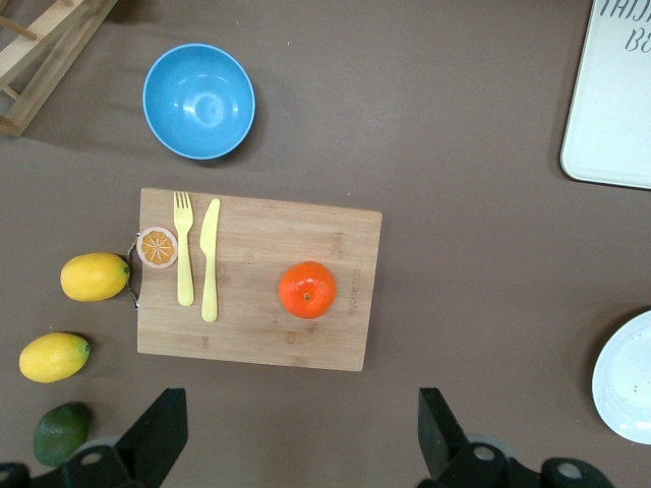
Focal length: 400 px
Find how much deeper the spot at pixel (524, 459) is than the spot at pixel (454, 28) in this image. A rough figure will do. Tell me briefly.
4 inches, approximately.

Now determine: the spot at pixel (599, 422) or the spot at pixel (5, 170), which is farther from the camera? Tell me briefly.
The spot at pixel (599, 422), I'd say.

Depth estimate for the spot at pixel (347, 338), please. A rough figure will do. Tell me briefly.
23 inches from the camera.

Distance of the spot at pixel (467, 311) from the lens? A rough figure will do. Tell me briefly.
Looks like 23 inches.

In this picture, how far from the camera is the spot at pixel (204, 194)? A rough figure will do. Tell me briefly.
Approximately 21 inches.

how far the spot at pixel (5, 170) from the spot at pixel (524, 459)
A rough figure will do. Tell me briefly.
Approximately 35 inches.

